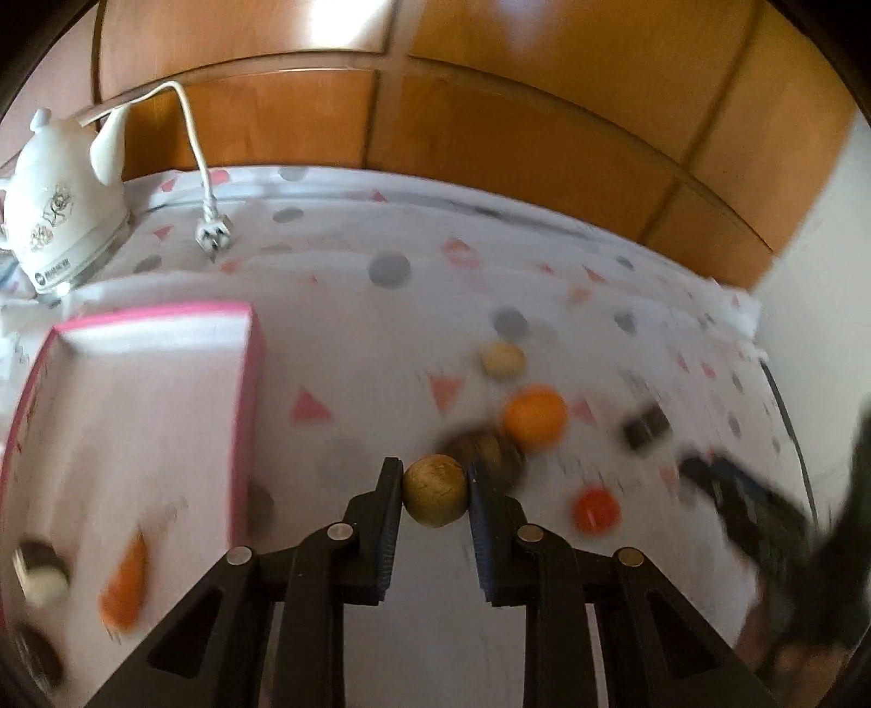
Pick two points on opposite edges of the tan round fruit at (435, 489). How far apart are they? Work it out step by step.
True size: about 2.5 cm
Opposite edges: (435, 453), (435, 528)
Size in the image = 528 - 453 = 75 px
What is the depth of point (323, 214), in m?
0.28
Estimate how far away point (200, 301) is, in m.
0.18
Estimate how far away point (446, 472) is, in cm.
10.6
